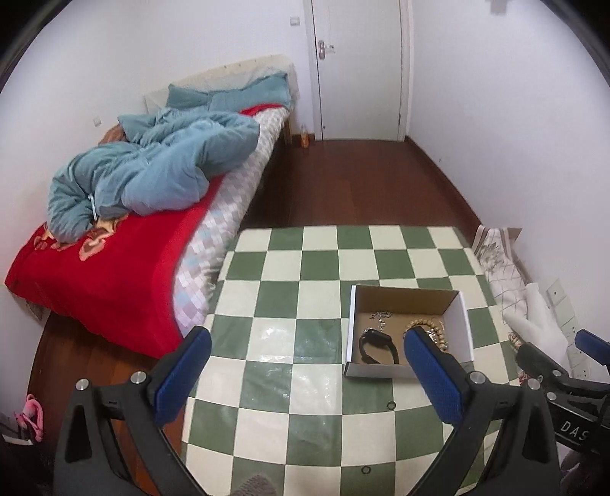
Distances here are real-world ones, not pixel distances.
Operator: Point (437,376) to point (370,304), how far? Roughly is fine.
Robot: Around 0.30m
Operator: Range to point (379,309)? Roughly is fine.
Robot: Around 0.38m
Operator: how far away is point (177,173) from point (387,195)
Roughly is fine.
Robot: Around 1.28m
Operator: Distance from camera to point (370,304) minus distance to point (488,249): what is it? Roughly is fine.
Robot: Around -0.31m
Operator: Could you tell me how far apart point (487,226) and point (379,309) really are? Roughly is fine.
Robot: Around 1.12m
